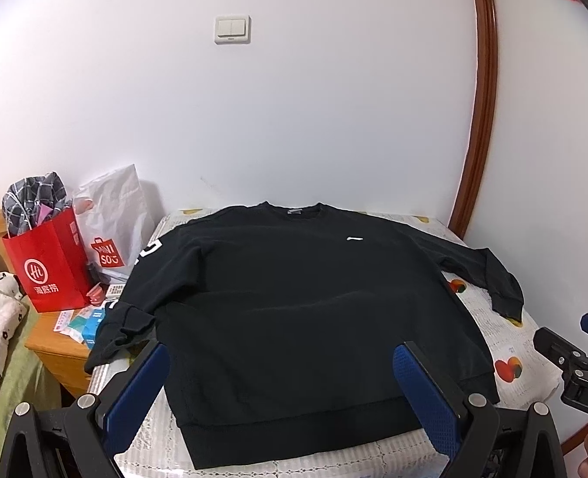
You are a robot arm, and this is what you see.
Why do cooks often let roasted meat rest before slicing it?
Resting helps the meat hold on to its juices so it stays moist when cut.

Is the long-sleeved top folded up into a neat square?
No, it is spread out flat with its sleeves out to the sides.

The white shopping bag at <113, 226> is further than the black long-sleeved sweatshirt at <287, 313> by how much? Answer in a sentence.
The depth gap between the black long-sleeved sweatshirt at <287, 313> and the farther white shopping bag at <113, 226> is 16.6 cm.

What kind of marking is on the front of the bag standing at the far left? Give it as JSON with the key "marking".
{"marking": "a white round logo with lettering below it"}

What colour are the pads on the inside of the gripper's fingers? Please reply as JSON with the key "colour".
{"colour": "blue"}

